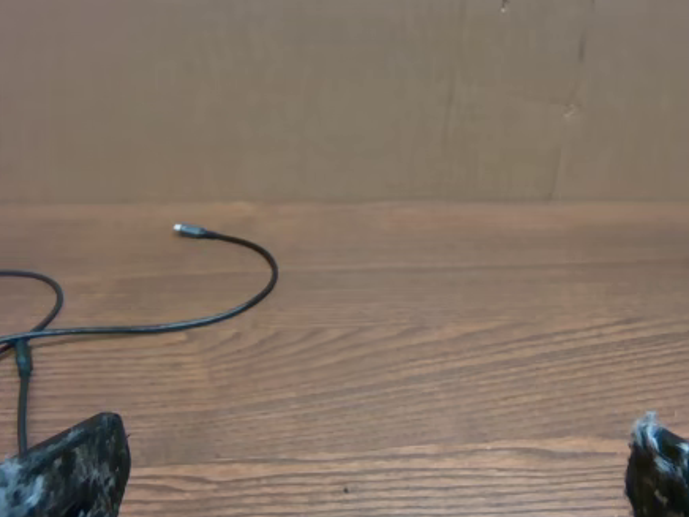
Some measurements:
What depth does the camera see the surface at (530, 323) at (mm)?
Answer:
412 millimetres
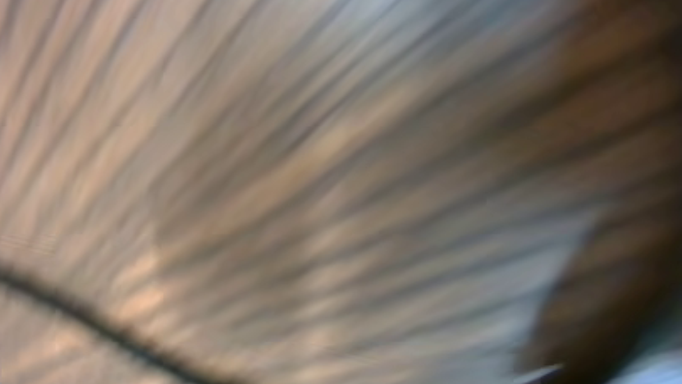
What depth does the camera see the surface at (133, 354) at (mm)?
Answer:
155 millimetres
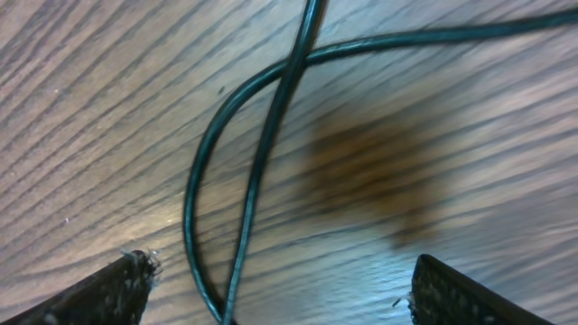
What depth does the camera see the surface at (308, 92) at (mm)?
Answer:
109 millimetres
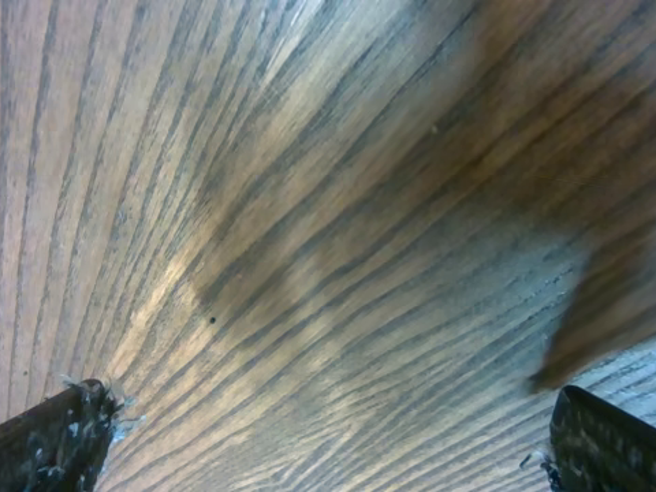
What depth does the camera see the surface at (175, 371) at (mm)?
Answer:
149 millimetres
